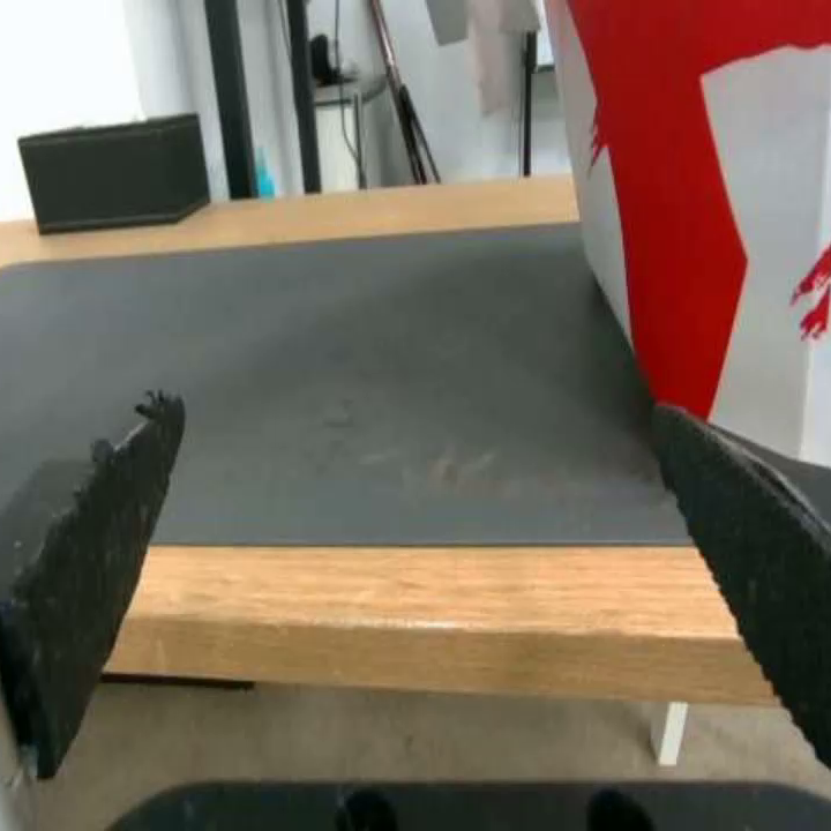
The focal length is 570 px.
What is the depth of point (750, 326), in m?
0.20
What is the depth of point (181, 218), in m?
0.76
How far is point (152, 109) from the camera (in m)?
0.86
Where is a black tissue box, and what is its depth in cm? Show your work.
Location: (124, 174)
Edges: (29, 187), (204, 165)
Apparent span = √((204 - 29)² + (187 - 165)²) = 176 px
Real span ≈ 22.9 cm
Distance = focal length × real span / apparent span = 570 × 22.9 / 176 = 74.2 cm
